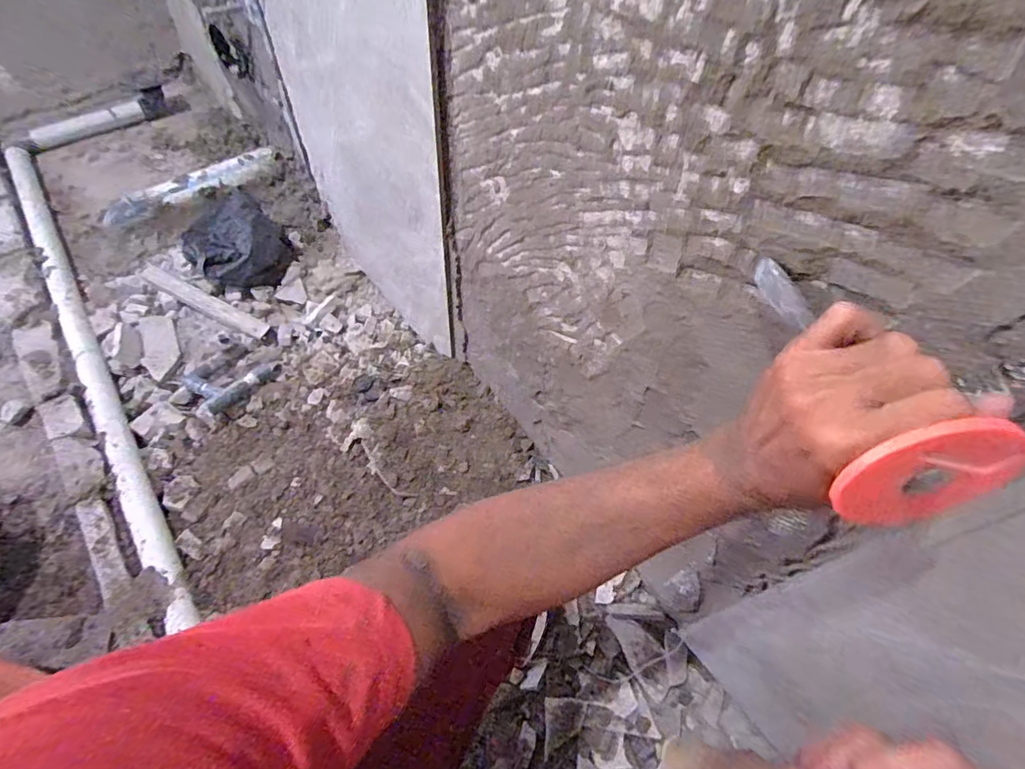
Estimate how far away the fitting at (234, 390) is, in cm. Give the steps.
Opposite edges: (199, 405), (279, 353)
Actual size ≈ 18.5 cm
Apparent size = √((279 - 199)² + (405 - 353)²) = 95 px
Focal length ≈ 510 px
Depth = focal length · actual size / apparent size = 510 · 18.5 / 95 = 99.3 cm
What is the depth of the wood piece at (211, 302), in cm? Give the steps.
Opposite edges: (142, 271), (265, 335)
Actual size ≈ 30.4 cm
Apparent size = √((265 - 142)² + (335 - 271)²) = 139 px
Depth = focal length · actual size / apparent size = 510 · 30.4 / 139 = 111.5 cm
